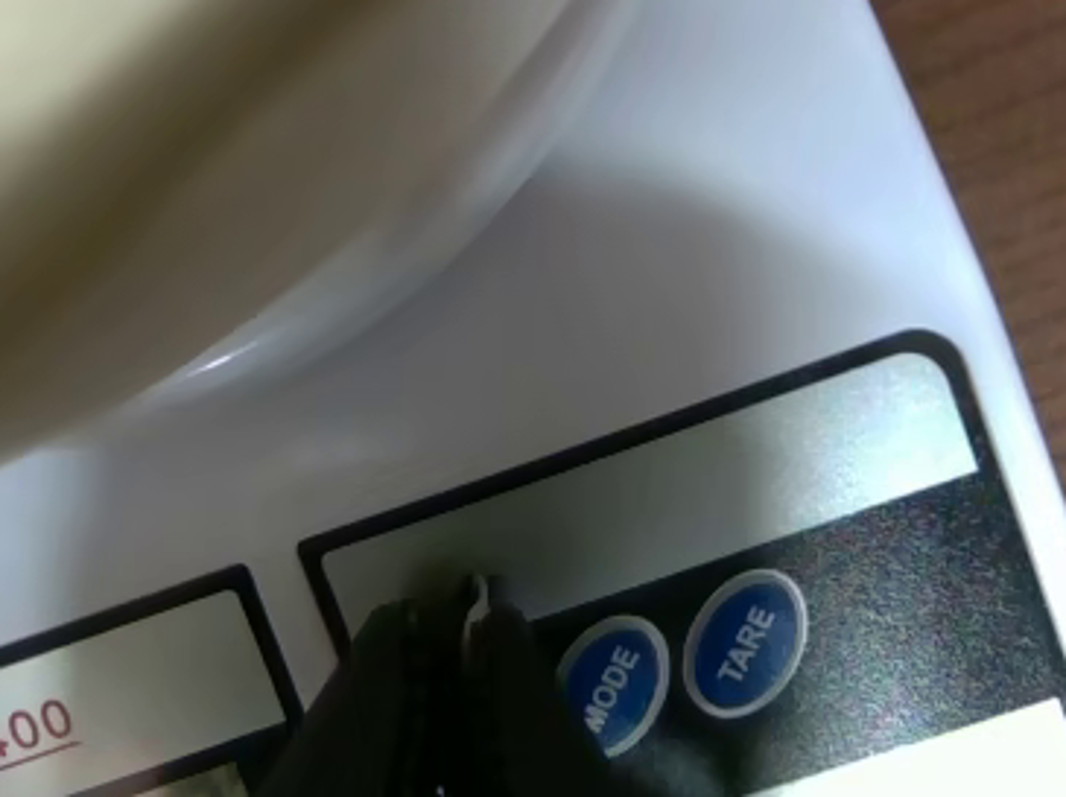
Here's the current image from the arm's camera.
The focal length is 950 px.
Bucketing x into two bins where bin 0 is the right half, which does the TARE button near <746, 640> fall in, column 0 or column 1?
(A) column 0
(B) column 1
(A)
Suppose the TARE button near <746, 640> and a cup placed at the exact middle of the image trade positions. Which way does the TARE button near <746, 640> travel, right or left?
(A) right
(B) left
(B)
